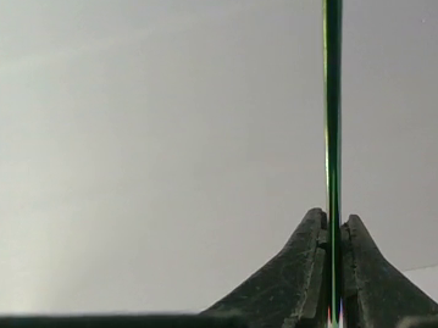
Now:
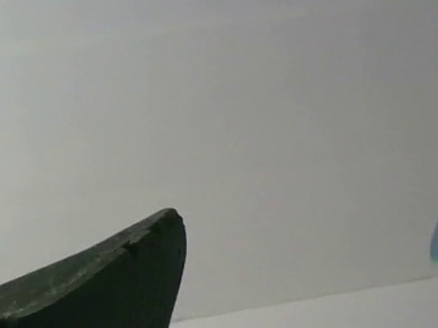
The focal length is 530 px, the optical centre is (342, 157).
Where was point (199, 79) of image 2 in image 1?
[283, 53]
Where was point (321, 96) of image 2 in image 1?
[414, 60]
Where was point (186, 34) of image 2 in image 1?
[264, 8]
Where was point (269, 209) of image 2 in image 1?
[367, 180]
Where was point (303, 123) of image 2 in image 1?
[396, 90]
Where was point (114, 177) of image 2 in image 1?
[211, 157]
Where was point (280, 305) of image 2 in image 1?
hidden
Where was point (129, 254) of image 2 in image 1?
on the gripper
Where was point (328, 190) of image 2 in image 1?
[429, 159]
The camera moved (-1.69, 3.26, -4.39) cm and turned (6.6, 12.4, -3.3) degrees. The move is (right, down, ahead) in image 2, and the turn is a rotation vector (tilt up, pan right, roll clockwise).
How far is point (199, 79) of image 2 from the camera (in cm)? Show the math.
Match in image 1: (283, 53)
Lens distortion: small
With the camera's turn undone = (283, 53) rotated by (-6.6, -12.4, 3.3) degrees = (169, 105)
Parallax in x = 169 − 199 = -30 px
Pixels from centre = 169 − 342 = -173 px
Depth = (focal length × move right − pixels from centre × move ahead) ÷ parallax = (530 × (-1.69) − (-173) × (-4.39)) ÷ (-30) = (-895.7 − 759.47) ÷ (-30) = -1655.17 ÷ (-30) = 55.2 cm
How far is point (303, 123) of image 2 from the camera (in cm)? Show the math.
Match in image 1: (396, 90)
Lens distortion: small
With the camera's turn undone = (396, 90) rotated by (-6.6, -12.4, 3.3) degrees = (283, 151)
Parallax in y = 151 − 123 = 28 px
Pixels from centre = 151 − 157 = -6 px
Depth = (focal length × move down − pixels from centre × move ahead) ÷ parallax = (530 × 3.26 − (-6) × (-4.39)) ÷ 28 = (1727.8 − 26.34) ÷ 28 = 1701.46 ÷ 28 = 60.8 cm
